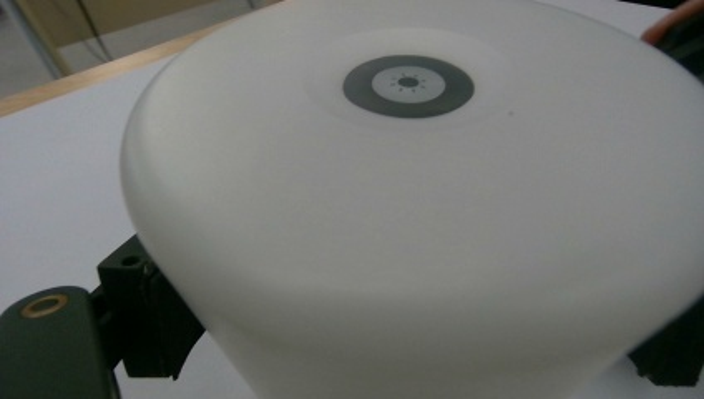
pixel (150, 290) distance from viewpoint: 7 centimeters
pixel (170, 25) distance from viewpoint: 183 centimeters
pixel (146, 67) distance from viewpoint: 33 centimeters
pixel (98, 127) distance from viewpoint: 26 centimeters
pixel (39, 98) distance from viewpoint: 32 centimeters
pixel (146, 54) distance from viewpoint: 38 centimeters
